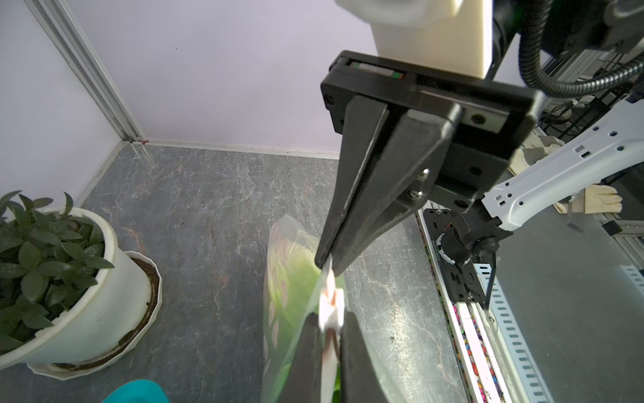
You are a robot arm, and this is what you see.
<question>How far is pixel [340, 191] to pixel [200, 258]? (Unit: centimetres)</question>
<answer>Looks like 41.2 cm.</answer>
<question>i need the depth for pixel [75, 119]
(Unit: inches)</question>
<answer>It's 18.3 in away.</answer>
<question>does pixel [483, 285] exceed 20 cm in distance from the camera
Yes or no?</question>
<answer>yes</answer>
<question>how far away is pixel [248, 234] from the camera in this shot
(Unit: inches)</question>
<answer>Maybe 18.0 in.</answer>
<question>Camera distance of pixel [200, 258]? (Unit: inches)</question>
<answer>Roughly 16.5 in.</answer>
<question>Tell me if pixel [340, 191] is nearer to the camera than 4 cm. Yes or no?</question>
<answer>no</answer>
